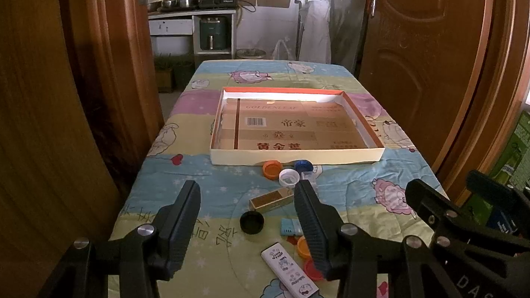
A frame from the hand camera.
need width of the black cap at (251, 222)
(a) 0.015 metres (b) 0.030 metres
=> b
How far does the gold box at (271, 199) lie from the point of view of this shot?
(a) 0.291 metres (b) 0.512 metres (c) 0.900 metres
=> a
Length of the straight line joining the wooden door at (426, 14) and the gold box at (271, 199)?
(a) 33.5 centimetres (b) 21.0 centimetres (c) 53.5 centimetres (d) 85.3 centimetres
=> d
